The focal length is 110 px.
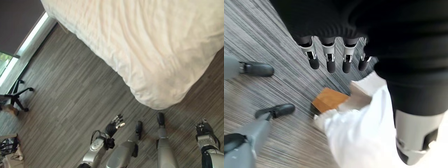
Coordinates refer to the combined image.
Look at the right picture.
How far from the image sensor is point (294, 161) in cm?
72.6

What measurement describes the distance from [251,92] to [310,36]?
57.9 cm

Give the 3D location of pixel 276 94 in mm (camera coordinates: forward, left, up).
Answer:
(584, 329, -21)

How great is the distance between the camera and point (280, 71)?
57.3 cm

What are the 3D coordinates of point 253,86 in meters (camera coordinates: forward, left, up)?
(0.529, 0.411, 0.018)

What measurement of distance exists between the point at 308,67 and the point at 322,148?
60.6 centimetres

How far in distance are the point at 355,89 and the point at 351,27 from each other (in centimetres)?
34.4

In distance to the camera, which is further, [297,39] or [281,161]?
[281,161]

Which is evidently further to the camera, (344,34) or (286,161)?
(286,161)

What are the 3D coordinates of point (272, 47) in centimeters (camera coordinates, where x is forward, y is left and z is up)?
(53.4, 32.1, 20.9)

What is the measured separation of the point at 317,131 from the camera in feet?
2.520

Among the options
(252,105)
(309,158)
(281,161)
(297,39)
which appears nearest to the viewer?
(297,39)

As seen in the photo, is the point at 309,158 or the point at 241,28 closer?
the point at 241,28

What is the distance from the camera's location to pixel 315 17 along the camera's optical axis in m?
0.063

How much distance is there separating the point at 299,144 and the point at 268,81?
445 mm

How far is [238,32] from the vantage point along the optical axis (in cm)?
46.8

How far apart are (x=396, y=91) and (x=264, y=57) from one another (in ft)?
2.056

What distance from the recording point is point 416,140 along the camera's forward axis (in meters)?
0.067

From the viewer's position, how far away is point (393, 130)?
0.690 ft

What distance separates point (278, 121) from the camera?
0.618 m

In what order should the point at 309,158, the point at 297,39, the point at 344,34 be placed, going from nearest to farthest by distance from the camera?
1. the point at 344,34
2. the point at 297,39
3. the point at 309,158

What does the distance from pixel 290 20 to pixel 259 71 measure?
543 millimetres

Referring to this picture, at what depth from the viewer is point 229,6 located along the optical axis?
1.432 ft
